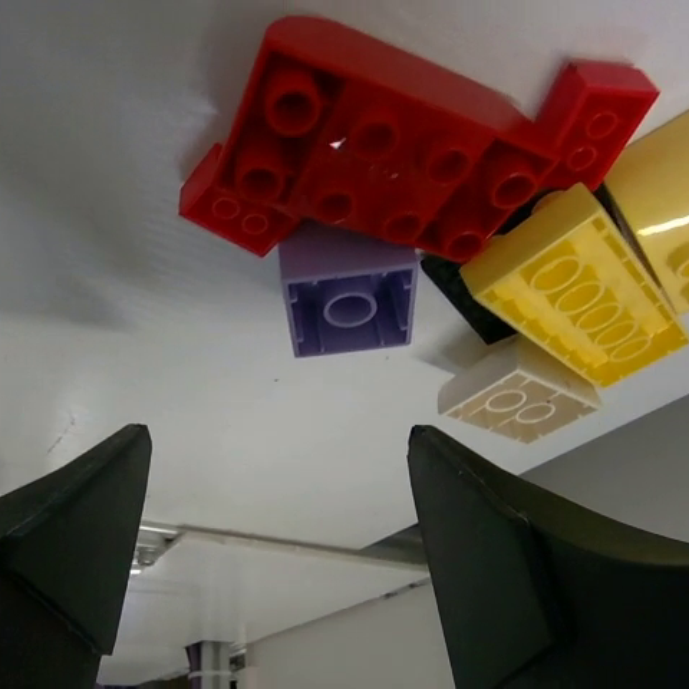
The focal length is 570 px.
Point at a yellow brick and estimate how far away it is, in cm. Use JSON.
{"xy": [579, 280], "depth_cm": 13.7}
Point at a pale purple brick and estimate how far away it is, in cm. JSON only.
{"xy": [348, 300], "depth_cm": 14.2}
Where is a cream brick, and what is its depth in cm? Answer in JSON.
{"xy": [520, 395], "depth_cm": 17.9}
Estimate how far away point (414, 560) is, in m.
0.392
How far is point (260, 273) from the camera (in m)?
0.158
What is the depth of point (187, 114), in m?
0.117
